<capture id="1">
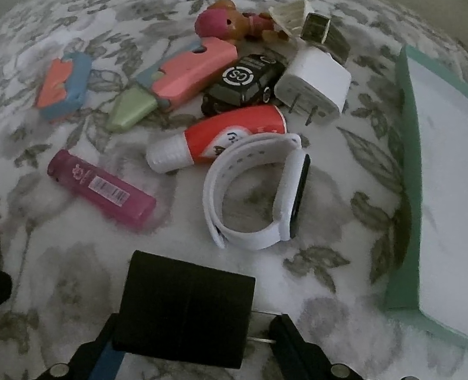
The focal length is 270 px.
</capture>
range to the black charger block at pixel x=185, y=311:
9.0 centimetres
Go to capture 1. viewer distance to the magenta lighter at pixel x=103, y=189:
13.2 centimetres
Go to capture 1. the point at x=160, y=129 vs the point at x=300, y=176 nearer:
the point at x=300, y=176
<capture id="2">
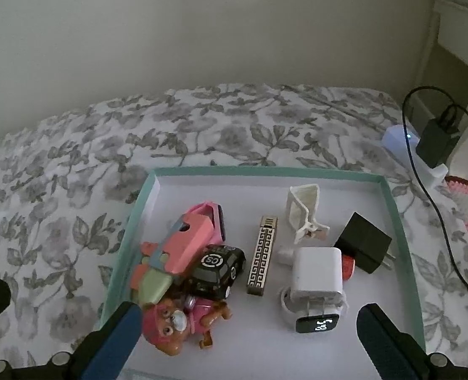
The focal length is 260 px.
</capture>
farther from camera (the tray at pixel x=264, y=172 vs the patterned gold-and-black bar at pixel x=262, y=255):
the tray
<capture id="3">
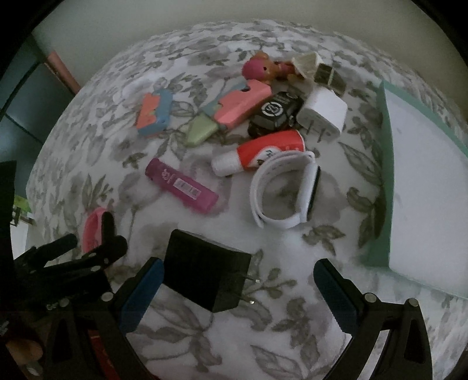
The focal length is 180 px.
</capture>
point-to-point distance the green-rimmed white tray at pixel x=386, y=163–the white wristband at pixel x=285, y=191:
10.3 centimetres
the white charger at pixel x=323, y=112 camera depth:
12.6 centimetres
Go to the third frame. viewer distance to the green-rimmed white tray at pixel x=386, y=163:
11.8 centimetres
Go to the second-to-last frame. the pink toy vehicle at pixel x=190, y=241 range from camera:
22.7 centimetres
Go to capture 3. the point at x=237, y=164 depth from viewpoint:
13.7 centimetres
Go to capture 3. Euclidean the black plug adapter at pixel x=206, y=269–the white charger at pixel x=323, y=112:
15.1 centimetres
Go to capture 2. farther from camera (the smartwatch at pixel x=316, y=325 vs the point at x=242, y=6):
the point at x=242, y=6
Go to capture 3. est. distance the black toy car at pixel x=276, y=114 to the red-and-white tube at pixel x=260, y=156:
4.2 centimetres
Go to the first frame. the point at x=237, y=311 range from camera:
9.3 centimetres
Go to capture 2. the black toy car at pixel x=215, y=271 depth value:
19.5 centimetres
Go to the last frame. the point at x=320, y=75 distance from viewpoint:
11.6 centimetres
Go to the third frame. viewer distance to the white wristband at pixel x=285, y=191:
14.1 centimetres
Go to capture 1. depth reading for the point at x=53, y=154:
15.8 centimetres
